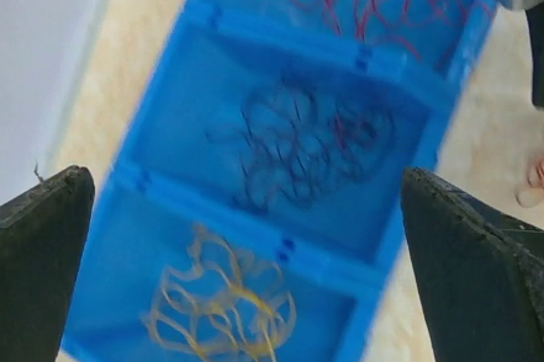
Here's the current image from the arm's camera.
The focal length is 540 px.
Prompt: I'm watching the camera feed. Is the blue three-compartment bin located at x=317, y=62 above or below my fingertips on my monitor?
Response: above

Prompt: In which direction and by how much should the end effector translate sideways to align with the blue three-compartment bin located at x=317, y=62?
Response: right: 2.2 inches

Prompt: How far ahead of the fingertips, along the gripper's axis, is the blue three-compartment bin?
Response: 8.5 inches

